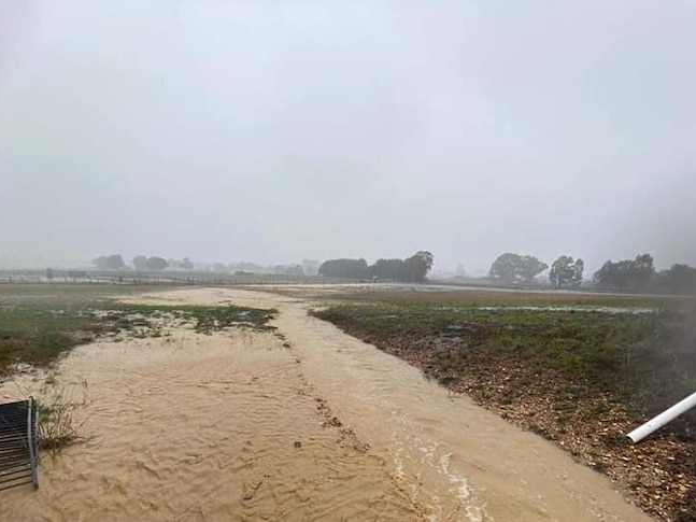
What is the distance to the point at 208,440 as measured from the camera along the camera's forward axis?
6.04 meters

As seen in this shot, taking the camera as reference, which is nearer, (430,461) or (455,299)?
(430,461)

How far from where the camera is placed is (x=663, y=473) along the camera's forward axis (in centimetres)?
523

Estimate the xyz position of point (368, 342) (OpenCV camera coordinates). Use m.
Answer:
(0.82, 3.40, 15.28)

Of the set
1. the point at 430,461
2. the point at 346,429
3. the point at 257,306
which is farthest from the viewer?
the point at 257,306

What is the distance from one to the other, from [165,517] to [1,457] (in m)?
2.85

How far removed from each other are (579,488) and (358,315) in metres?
16.2

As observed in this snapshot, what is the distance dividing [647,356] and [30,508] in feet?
37.7

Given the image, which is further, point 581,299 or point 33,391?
point 581,299

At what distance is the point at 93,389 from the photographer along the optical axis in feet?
27.0

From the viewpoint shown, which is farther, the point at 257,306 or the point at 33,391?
the point at 257,306

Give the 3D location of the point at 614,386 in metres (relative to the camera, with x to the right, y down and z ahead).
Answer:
(5.66, 2.68, 7.99)

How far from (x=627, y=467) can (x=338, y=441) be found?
14.2ft

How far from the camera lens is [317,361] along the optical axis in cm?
1195

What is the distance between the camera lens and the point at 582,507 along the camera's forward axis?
15.3 feet

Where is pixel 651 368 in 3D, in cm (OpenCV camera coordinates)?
(658, 235, 819)

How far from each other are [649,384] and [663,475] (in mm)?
3042

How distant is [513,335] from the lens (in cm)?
1309

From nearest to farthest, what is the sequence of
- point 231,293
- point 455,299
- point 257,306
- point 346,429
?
point 346,429, point 257,306, point 455,299, point 231,293

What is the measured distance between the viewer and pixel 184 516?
164 inches

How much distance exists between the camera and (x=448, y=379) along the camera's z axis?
33.1 feet

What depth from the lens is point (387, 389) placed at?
9.28m

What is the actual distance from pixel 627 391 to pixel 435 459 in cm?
474
